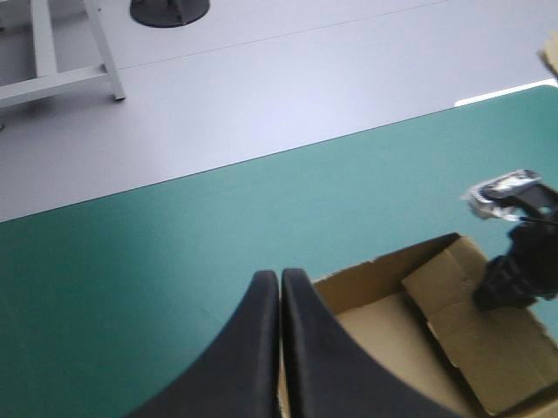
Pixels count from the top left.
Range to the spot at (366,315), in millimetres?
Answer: 573
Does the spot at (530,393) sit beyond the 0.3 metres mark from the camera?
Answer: Yes.
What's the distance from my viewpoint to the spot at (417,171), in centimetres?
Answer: 74.7
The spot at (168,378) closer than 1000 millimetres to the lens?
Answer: Yes.
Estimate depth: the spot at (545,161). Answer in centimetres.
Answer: 76.4
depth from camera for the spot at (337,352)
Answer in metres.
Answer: 0.077
